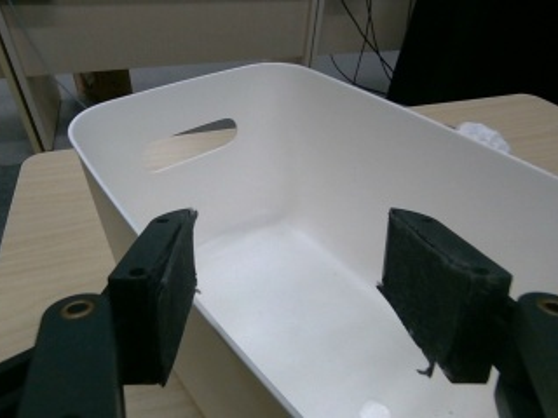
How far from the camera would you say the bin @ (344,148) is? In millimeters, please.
299 millimeters
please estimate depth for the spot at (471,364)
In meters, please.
0.074 meters
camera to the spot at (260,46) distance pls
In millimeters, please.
1666 millimeters
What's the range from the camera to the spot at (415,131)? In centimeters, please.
25.4 centimeters
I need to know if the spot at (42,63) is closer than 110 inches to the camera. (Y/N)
Y
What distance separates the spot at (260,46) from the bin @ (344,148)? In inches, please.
60.2 inches
